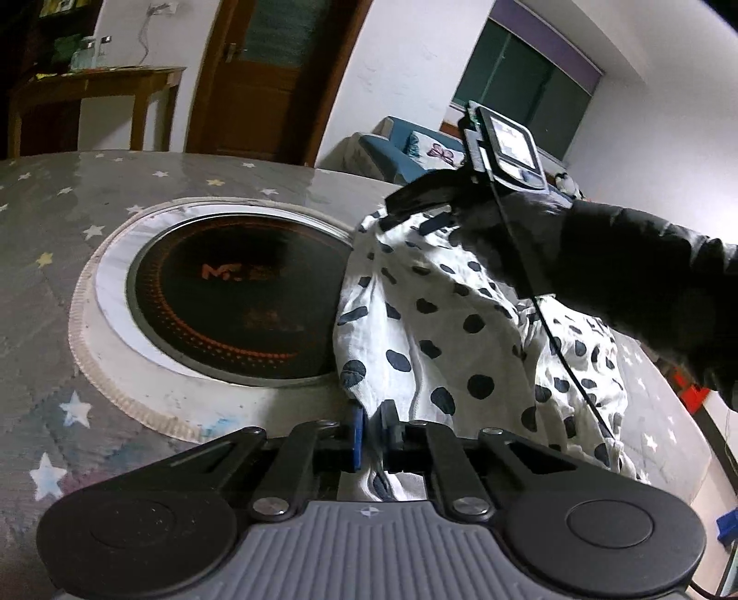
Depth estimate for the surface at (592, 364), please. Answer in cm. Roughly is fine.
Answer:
The surface at (592, 364) sits about 31 cm away.
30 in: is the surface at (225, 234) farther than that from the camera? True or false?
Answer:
False.
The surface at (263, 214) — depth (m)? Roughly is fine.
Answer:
0.36 m from the camera.
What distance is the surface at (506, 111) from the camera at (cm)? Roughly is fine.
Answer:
Close to 271 cm.
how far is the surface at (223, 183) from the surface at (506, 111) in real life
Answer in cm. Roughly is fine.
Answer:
My estimate is 337 cm.
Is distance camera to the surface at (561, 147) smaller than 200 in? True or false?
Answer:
True.
